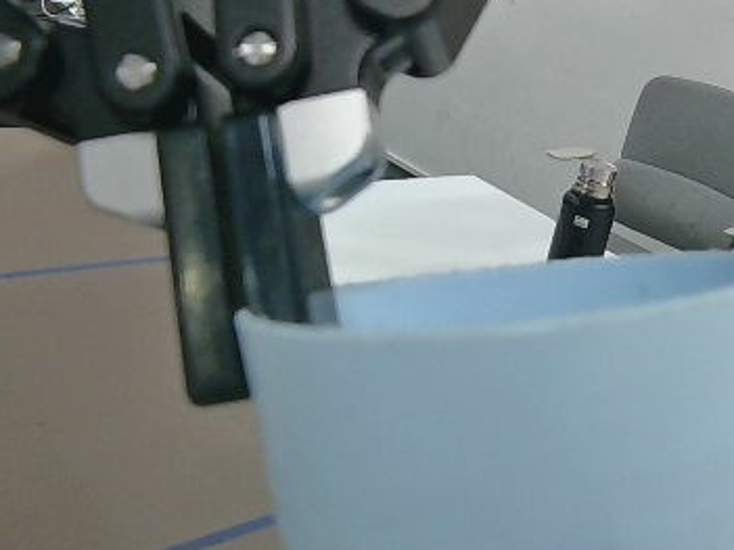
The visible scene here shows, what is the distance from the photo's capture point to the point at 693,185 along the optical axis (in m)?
2.455

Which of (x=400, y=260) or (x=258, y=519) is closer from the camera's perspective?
(x=258, y=519)

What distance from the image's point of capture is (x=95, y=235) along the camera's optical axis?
3.469 feet

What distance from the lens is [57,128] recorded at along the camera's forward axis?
18.8 cm

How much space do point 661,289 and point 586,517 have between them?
0.104 meters

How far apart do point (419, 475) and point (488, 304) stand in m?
0.086

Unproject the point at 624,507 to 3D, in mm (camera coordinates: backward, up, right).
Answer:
(-105, -25, 28)

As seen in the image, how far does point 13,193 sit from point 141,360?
37.3 centimetres

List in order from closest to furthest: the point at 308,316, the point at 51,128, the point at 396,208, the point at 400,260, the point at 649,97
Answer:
the point at 308,316, the point at 51,128, the point at 400,260, the point at 396,208, the point at 649,97

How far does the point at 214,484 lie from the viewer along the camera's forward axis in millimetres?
718

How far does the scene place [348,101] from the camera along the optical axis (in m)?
0.157

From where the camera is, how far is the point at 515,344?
0.359 ft

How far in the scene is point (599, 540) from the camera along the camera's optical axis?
0.105 meters

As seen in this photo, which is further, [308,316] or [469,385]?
[308,316]

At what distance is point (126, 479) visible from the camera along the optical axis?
0.709 metres

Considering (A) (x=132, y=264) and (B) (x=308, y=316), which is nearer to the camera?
(B) (x=308, y=316)

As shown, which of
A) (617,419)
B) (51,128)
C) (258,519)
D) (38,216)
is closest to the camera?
(617,419)

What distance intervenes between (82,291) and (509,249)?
0.734m

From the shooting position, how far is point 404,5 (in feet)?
0.507

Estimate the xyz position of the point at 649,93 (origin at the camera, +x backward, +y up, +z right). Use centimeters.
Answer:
(-255.5, 49.6, 76.9)

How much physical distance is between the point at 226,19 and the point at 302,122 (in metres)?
0.021

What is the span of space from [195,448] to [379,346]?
662 millimetres

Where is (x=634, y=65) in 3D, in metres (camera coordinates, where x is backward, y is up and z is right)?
(-2.886, 0.645, 0.823)
